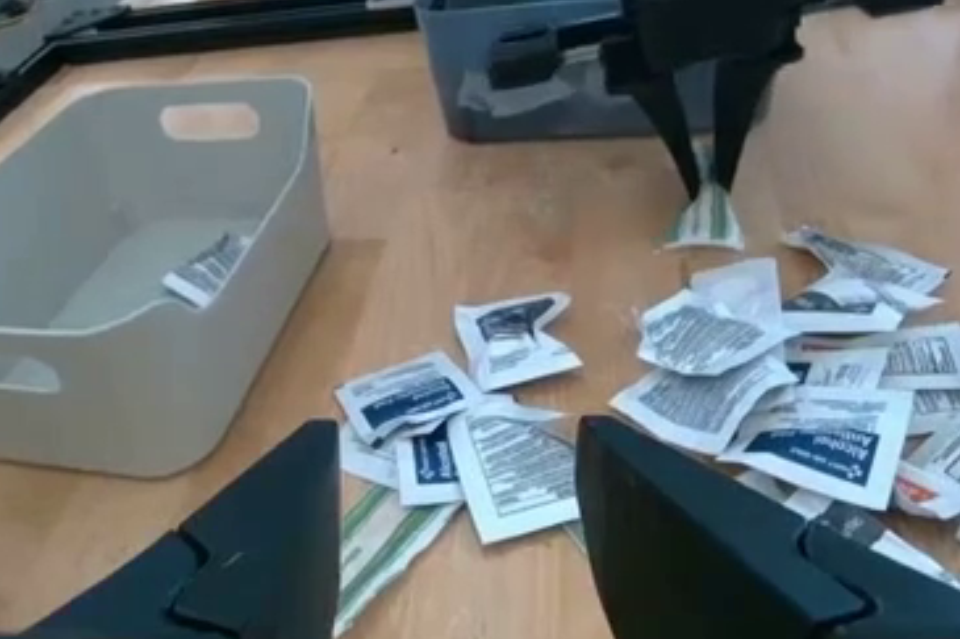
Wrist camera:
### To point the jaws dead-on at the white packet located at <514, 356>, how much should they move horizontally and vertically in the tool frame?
right by 4.4 centimeters, then down by 8.0 centimeters

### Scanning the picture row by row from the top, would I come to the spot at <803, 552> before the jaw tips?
no

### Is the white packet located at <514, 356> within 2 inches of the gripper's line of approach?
no

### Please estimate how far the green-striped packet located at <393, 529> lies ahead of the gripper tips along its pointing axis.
14.3 centimeters

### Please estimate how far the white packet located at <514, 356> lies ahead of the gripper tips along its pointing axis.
20.9 centimeters

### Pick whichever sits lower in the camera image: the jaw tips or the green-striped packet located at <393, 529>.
the green-striped packet located at <393, 529>

